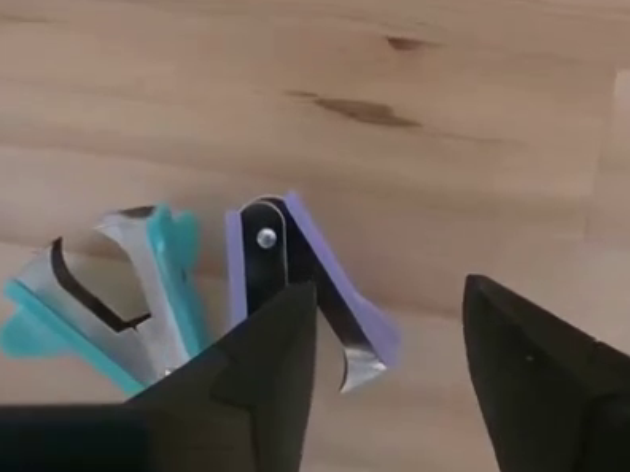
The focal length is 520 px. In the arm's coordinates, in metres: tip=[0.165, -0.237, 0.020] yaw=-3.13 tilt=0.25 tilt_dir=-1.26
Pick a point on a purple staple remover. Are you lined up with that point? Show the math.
Purple staple remover: at (280, 255)
Spot straight below the gripper: (393, 263)
Error right in the image: about -0.029 m
Error up in the image: about 0.004 m
Image right, in the arm's axes = (cos(yaw), sin(yaw)) = (cos(-3.13), sin(-3.13)) = (-1.000, -0.012)
Image up, in the arm's axes = (-sin(yaw), cos(yaw)) = (0.012, -1.000)
Move = error right * image right + error up * image up = -0.029 * (-1.000, -0.012) + 0.004 * (0.012, -1.000) = (0.029, -0.004) m
New position = tip + move = (0.165, -0.237) + (0.029, -0.004) = (0.194, -0.241) m
Length of the move = sqrt(0.029^2 + (-0.004)^2) = 0.029 m
Lined up (within 0.02 m)? 0.029 >= 0.02, so no
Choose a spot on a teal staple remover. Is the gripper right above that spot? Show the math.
Teal staple remover: at (136, 348)
Spot straight below the gripper: (393, 263)
Error right in the image: about -0.066 m
Error up in the image: about -0.020 m
Image right, in the arm's axes = (cos(yaw), sin(yaw)) = (cos(-3.13), sin(-3.13)) = (-1.000, -0.012)
Image up, in the arm's axes = (-sin(yaw), cos(yaw)) = (0.012, -1.000)
Move = error right * image right + error up * image up = -0.066 * (-1.000, -0.012) + (-0.020) * (0.012, -1.000) = (0.066, 0.021) m
New position = tip + move = (0.165, -0.237) + (0.066, 0.021) = (0.231, -0.216) m
Length of the move = sqrt(0.066^2 + 0.021^2) = 0.069 m
Lined up (within 0.02 m)? 0.069 >= 0.02, so no
